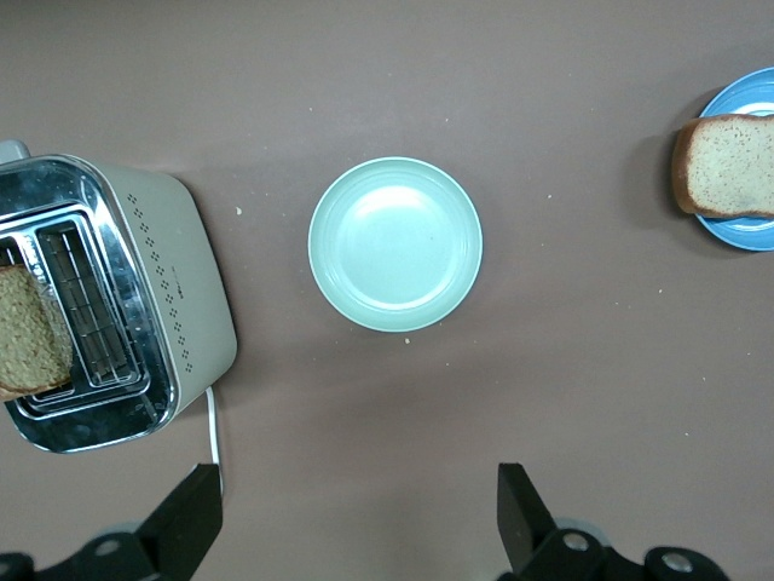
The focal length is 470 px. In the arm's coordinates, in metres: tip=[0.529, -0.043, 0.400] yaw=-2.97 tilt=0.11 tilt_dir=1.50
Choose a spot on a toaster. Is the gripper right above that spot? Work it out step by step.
Toaster: pixel (183, 279)
Spot straight below the gripper: (390, 284)
Error right in the image ≈ -0.199 m
Error up in the image ≈ 0.025 m
Image right, in the arm's axes = (cos(yaw), sin(yaw)) = (cos(-2.97), sin(-2.97)) = (-0.985, -0.171)
Image up, in the arm's axes = (-sin(yaw), cos(yaw)) = (0.171, -0.985)
Move = error right × image right + error up × image up = -0.199 × (-0.985, -0.171) + 0.025 × (0.171, -0.985) = (0.200, 0.009) m
Goal = tip + move = (0.529, -0.043) + (0.200, 0.009) = (0.729, -0.034) m
Length of the move = √(0.200² + 0.009²) = 0.200 m
Lined up (within 0.02 m)? 0.200 ≥ 0.02, so no
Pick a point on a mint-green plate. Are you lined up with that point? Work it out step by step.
Mint-green plate: pixel (396, 242)
Spot straight below the gripper: (390, 284)
Error right in the image ≈ 0.008 m
Error up in the image ≈ 0.049 m
Image right, in the arm's axes = (cos(yaw), sin(yaw)) = (cos(-2.97), sin(-2.97)) = (-0.985, -0.171)
Image up, in the arm's axes = (-sin(yaw), cos(yaw)) = (0.171, -0.985)
Move = error right × image right + error up × image up = 0.008 × (-0.985, -0.171) + 0.049 × (0.171, -0.985) = (0.000, -0.050) m
Goal = tip + move = (0.529, -0.043) + (0.000, -0.050) = (0.529, -0.093) m
Length of the move = √(0.000² + (-0.050)²) = 0.050 m
Lined up (within 0.02 m)? 0.050 ≥ 0.02, so no
